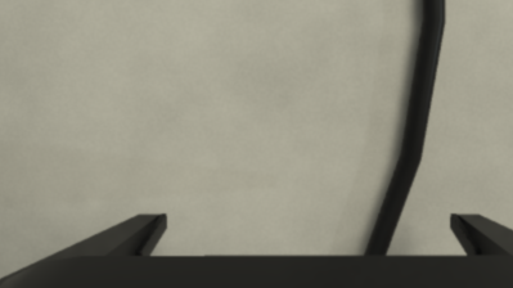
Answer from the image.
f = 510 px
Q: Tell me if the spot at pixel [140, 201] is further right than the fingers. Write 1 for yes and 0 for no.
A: 0
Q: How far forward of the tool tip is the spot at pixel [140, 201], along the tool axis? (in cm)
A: 2.6 cm in the pointing direction.
